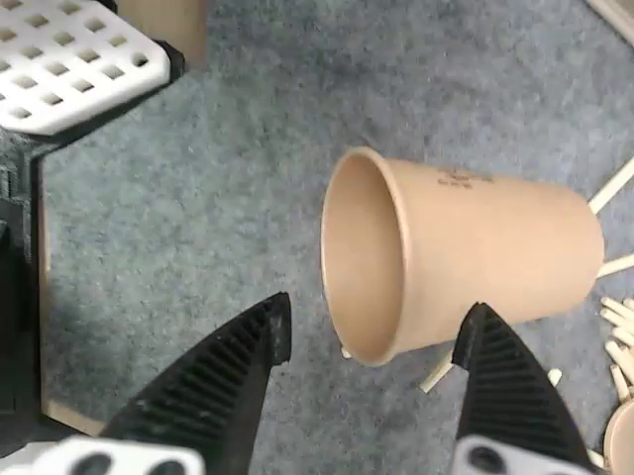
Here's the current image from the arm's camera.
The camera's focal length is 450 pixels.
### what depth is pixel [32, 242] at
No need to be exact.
18cm

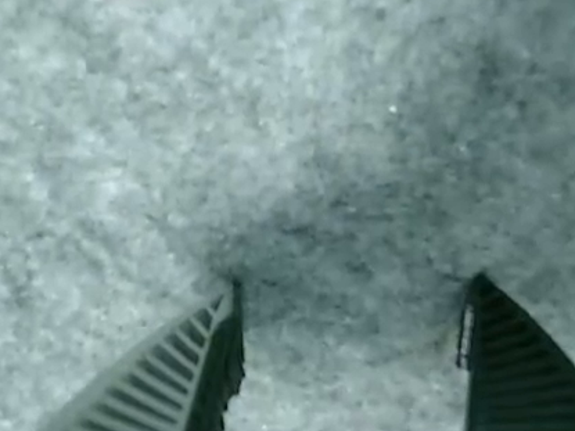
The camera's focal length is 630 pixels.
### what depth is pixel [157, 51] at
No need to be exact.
10cm

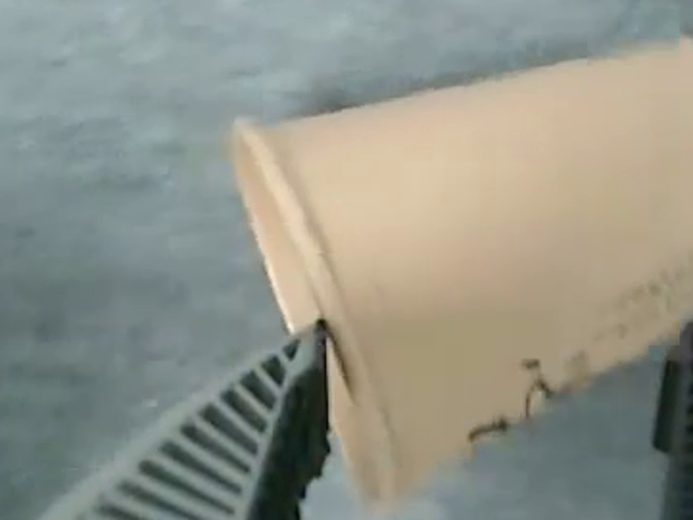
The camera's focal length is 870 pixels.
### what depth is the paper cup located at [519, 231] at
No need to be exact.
13cm

